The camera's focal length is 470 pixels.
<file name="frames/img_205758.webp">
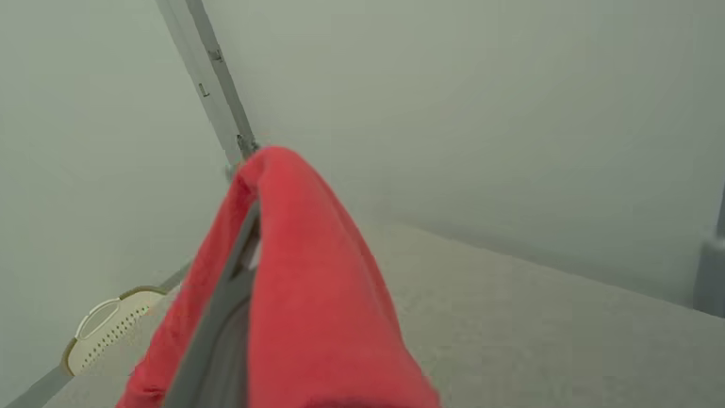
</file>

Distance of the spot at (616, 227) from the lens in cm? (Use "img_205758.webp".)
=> 71.1 cm
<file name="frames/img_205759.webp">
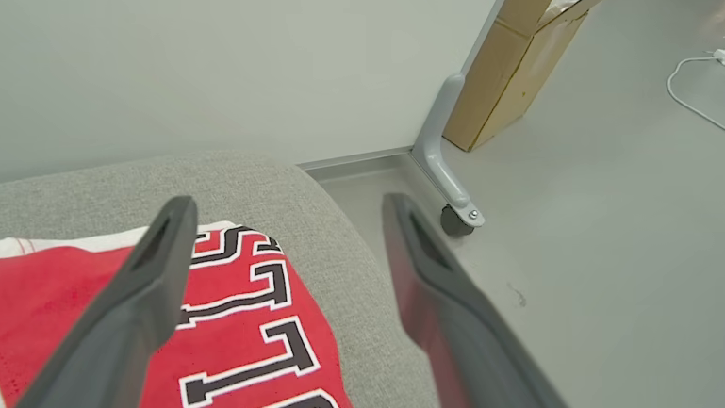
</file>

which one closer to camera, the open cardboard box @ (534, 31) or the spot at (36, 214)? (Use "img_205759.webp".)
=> the spot at (36, 214)
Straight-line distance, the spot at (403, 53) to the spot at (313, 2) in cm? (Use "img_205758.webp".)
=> 18.8 cm
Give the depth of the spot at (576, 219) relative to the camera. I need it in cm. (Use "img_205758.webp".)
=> 74.1 cm
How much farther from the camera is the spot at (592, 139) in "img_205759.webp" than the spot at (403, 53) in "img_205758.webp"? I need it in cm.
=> 55.3 cm
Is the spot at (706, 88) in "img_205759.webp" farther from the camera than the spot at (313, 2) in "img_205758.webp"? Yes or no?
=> yes
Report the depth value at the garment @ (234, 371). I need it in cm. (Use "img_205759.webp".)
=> 19.9 cm
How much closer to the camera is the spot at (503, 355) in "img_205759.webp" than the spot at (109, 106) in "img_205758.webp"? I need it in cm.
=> 70.7 cm
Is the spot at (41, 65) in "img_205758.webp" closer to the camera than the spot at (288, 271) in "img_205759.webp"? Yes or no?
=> no
